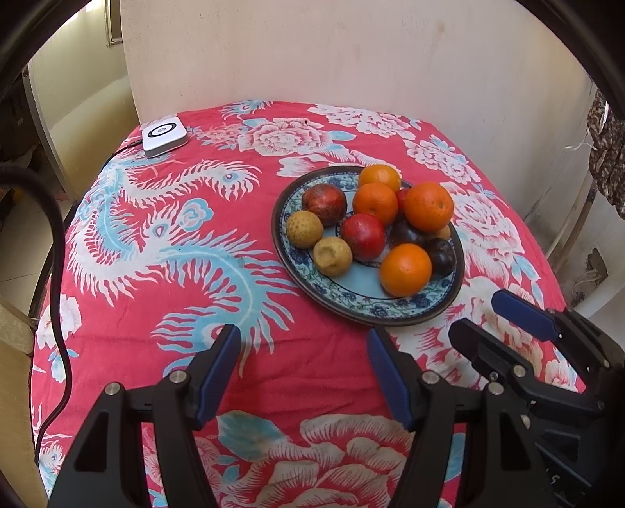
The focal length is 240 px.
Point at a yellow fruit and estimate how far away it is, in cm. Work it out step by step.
Location: (304, 228)
Edge pixels: (290, 215), (316, 242)
Span in the image = √((316 − 290)² + (242 − 215)²) = 37 px
Actual span ≈ 2.3 cm
Depth = focal length × actual span / span in the image = 240 × 2.3 / 37 = 14.9 cm
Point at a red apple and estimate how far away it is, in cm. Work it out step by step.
Location: (361, 230)
Edge pixels: (352, 215), (377, 256)
Span in the image = √((377 − 352)² + (256 − 215)²) = 48 px
Actual span ≈ 3.0 cm
Depth = focal length × actual span / span in the image = 240 × 3.0 / 48 = 15.0 cm
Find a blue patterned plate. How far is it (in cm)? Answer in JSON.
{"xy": [354, 295], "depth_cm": 14.4}
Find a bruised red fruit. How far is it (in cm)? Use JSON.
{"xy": [324, 200], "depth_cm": 15.4}
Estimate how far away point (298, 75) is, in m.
0.292
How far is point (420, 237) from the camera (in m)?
0.149
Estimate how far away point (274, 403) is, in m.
0.110
